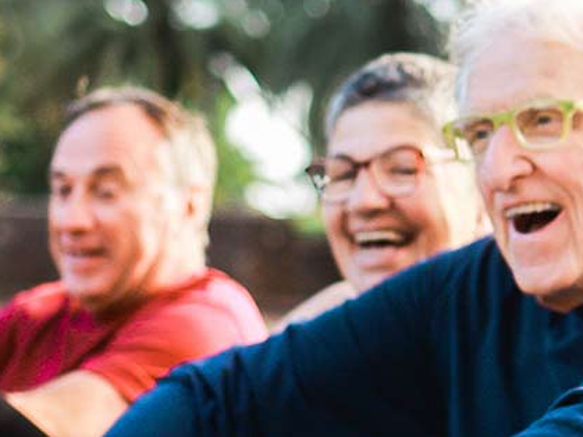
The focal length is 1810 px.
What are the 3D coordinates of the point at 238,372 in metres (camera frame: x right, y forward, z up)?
(-0.08, 2.93, -0.25)

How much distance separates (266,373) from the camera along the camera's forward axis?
2907 millimetres

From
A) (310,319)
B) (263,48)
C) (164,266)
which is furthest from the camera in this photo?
(263,48)

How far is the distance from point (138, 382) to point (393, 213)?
81cm

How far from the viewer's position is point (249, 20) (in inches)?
1110

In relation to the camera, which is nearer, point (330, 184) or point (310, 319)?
point (310, 319)

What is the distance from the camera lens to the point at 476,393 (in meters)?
2.91

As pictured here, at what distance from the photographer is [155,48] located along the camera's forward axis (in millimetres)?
29330

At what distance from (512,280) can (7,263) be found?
22.9m

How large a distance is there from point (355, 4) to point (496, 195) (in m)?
22.9

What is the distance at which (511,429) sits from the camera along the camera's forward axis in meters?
2.85

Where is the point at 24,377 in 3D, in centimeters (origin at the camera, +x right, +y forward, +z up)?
(-59, 416, -36)

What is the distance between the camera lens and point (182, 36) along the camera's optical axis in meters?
29.1

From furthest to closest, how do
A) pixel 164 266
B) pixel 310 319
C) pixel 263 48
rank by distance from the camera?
pixel 263 48 → pixel 164 266 → pixel 310 319

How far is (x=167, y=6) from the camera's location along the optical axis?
29.1m

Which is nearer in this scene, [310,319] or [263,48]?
[310,319]

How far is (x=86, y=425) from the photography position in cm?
323

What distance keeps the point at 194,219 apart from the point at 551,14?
4.61 ft

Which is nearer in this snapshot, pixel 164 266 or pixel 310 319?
pixel 310 319

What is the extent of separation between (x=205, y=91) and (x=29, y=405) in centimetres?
2603

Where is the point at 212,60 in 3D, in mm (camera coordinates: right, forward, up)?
(-1243, 29199, 2528)

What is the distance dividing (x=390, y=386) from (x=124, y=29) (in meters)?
26.5

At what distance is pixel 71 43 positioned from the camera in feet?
97.7
